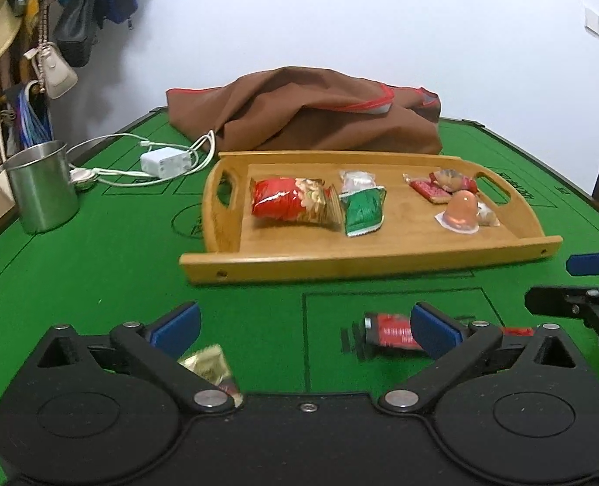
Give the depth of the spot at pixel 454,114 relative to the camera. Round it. about 88 centimetres
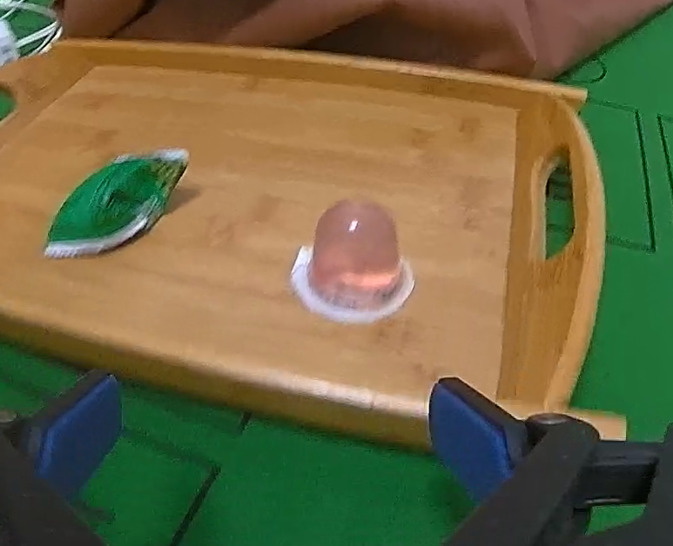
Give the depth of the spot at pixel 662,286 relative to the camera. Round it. about 28 centimetres
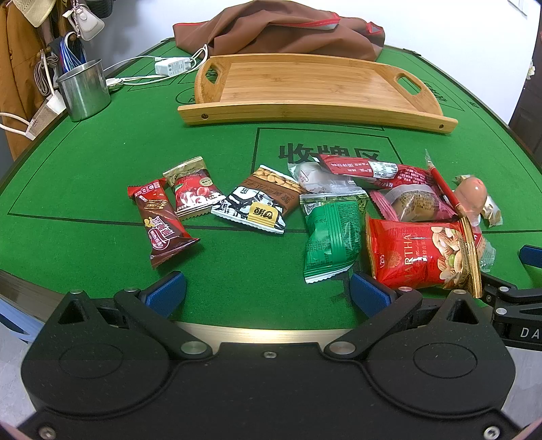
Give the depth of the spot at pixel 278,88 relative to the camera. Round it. about 34 centimetres
